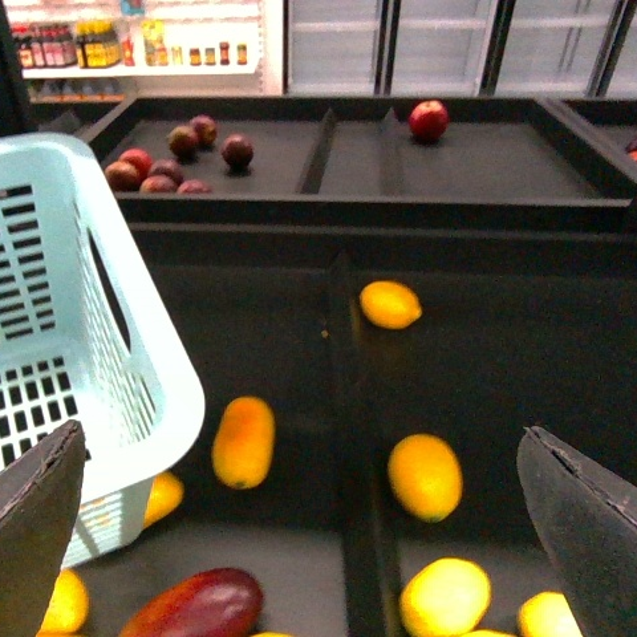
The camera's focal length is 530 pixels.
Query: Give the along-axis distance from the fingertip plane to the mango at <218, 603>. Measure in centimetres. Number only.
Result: 15
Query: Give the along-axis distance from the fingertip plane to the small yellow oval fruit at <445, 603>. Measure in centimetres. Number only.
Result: 16
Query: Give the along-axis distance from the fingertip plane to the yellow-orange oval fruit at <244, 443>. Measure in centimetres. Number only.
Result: 32
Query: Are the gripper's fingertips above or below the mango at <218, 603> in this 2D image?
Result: above
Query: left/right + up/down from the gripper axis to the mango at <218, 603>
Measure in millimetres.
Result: left 37, down 297
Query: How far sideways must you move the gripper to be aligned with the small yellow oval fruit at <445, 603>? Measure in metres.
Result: right 0.13
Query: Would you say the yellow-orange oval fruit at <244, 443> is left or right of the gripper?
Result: left
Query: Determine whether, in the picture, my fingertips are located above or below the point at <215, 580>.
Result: above
